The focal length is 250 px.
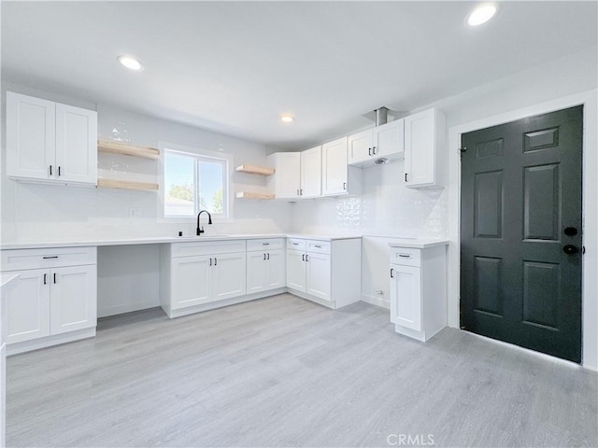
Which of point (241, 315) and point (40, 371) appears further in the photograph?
point (241, 315)

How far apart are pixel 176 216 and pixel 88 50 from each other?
200 cm

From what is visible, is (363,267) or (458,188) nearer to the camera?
(458,188)

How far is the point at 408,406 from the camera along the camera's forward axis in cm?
158

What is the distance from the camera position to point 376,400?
1.63 metres

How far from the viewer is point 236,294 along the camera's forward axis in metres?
3.46

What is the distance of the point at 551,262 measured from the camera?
84.2 inches

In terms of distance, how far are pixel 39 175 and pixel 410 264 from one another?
3713 mm

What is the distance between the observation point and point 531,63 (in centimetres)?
220

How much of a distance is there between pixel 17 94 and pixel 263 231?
10.4 feet

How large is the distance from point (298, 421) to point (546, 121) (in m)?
3.01

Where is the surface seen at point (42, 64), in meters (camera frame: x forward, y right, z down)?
(2.21, -2.24, -1.39)

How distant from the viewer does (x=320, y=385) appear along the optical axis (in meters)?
1.78

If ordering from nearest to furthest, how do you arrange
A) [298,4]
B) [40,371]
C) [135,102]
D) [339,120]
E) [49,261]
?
[298,4], [40,371], [49,261], [135,102], [339,120]

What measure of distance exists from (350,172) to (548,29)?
214 cm

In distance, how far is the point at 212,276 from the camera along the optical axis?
3.25 m

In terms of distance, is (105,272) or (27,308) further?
(105,272)

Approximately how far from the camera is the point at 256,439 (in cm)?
134

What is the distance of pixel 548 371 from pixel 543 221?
1.19 metres

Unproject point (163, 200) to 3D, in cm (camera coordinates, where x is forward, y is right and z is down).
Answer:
(343, -184, -32)

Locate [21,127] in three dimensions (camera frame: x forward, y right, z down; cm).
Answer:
(237, -259, -90)

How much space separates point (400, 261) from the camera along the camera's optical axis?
2588 mm

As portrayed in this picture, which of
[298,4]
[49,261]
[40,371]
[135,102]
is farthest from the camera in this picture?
[135,102]
